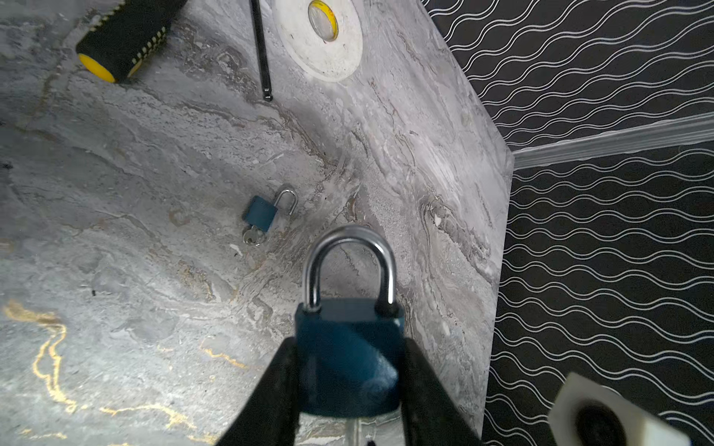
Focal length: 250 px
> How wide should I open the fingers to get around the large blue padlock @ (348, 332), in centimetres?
4 centimetres
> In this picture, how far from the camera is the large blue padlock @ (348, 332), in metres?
Its depth is about 0.08 metres.
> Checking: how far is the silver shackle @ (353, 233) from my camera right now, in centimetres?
8 centimetres, roughly.
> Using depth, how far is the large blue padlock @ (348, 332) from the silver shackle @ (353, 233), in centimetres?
Estimated: 3 centimetres.
